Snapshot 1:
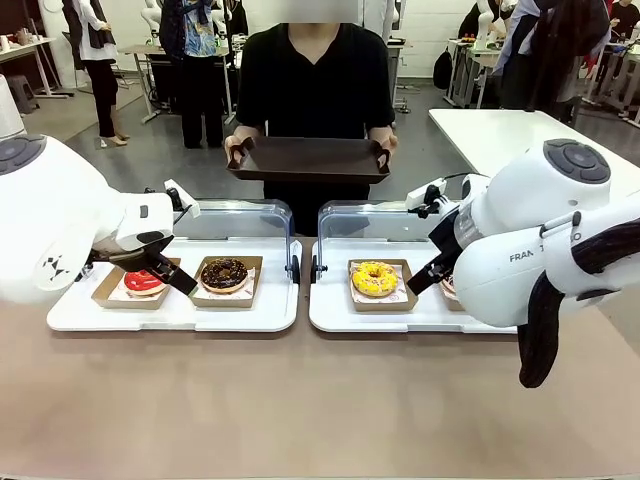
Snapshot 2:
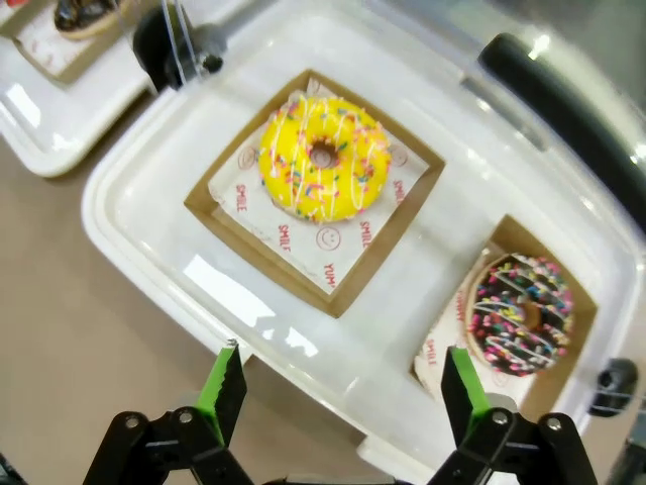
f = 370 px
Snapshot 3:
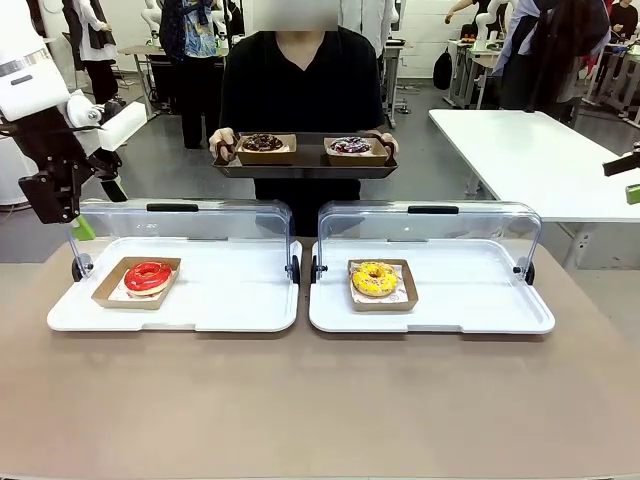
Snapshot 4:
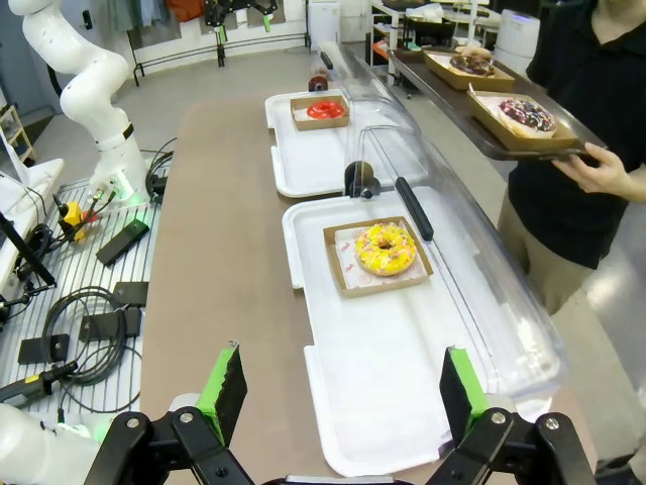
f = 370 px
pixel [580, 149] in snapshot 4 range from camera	37.8 cm.
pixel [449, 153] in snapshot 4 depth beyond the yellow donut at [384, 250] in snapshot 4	169.6 cm.
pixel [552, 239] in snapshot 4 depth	63.0 cm.
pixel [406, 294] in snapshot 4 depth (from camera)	53.4 cm.
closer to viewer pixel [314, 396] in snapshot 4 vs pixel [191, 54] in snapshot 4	Pixel [314, 396] in snapshot 4.
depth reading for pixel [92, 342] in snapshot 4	64.1 cm.
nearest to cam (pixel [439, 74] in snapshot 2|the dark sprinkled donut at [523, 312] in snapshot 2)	The dark sprinkled donut at [523, 312] in snapshot 2.
